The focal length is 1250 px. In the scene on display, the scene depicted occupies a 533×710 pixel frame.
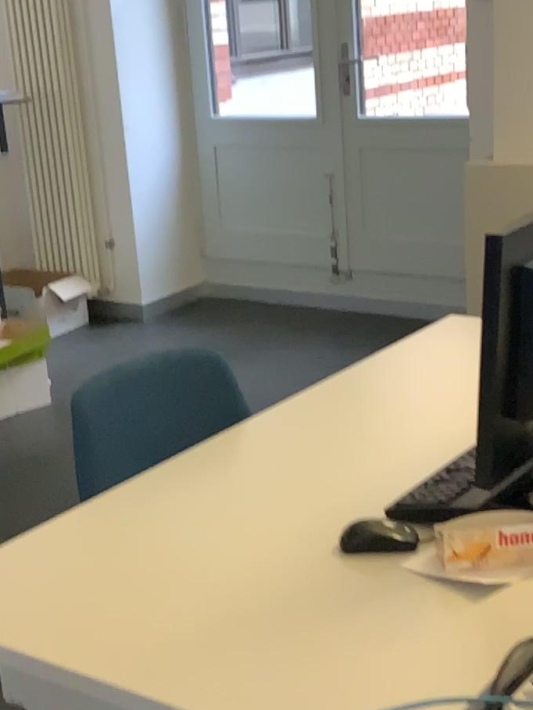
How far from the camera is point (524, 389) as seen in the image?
1.72m

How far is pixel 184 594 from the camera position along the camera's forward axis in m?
1.68

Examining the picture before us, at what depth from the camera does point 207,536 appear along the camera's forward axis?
186 centimetres

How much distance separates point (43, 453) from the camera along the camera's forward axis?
430 cm

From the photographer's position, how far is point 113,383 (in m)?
2.28

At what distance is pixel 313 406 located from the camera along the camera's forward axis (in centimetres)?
237

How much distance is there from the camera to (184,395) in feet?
7.49

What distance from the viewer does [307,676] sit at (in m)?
1.46

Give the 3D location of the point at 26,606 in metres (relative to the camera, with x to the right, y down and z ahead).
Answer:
(-0.32, 0.33, 1.67)

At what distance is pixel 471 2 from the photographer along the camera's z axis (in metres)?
3.61

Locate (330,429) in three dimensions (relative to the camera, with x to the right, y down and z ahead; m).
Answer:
(0.12, 0.14, 2.25)
